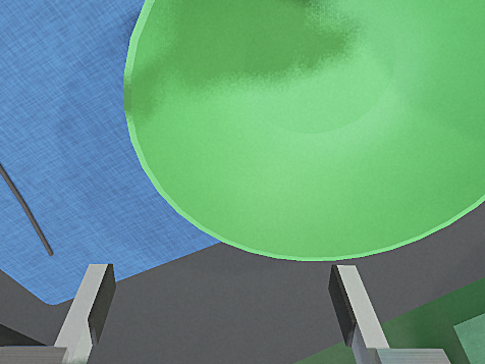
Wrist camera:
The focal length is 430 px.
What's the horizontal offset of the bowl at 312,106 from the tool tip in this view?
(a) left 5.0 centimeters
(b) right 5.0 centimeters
b

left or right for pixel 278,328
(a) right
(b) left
a

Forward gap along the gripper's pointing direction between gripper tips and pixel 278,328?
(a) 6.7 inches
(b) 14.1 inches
a

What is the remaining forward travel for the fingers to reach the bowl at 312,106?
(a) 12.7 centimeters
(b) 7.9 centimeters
a

